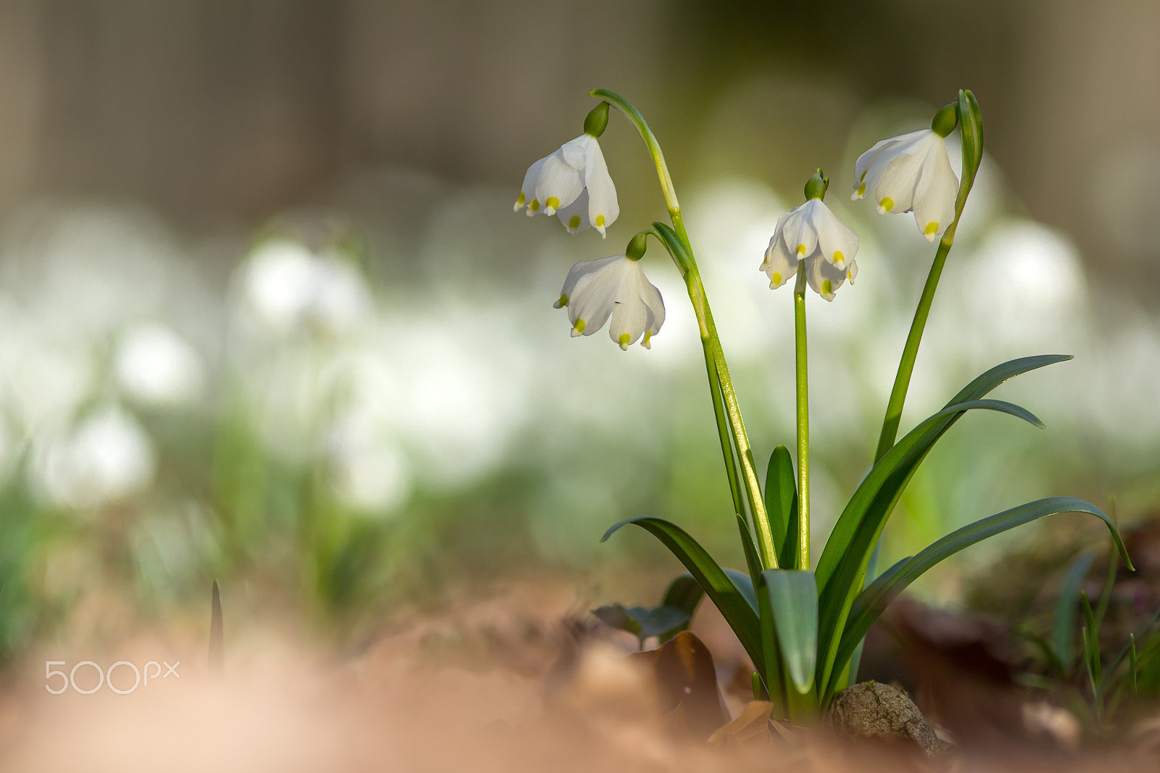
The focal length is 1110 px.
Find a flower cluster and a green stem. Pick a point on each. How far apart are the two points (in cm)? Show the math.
Flower cluster: at (786, 252), depth: about 29.4 cm
Green stem: at (707, 336), depth: about 32.1 cm
Gap across the image: about 2.8 cm
Depth gap = 32.1 - 29.4 = 2.7 cm
Distance = sqrt(gap across the image^2 + depth gap^2) = sqrt(2.8^2 + 2.7^2) = 3.9 cm
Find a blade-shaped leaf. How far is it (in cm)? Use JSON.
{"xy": [950, 548], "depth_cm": 29.3}
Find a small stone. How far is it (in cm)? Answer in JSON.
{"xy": [883, 717], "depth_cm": 28.3}
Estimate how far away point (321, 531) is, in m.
0.427
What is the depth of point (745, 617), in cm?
31.3
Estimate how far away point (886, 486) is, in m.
0.302
